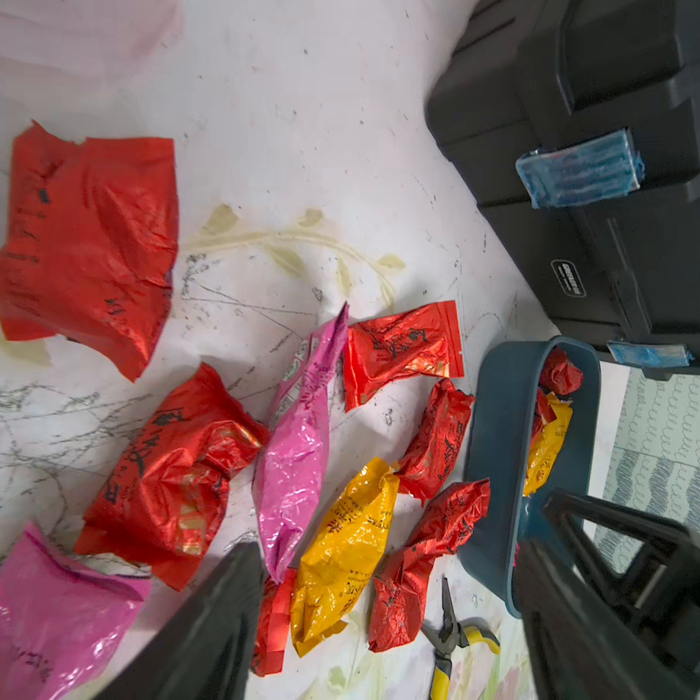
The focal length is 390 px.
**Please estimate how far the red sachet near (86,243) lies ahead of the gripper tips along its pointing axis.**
8.4cm

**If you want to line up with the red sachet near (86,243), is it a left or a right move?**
left

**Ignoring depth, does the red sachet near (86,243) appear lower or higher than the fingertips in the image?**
higher

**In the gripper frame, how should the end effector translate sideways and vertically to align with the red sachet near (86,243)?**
11.3cm left, 5.2cm up

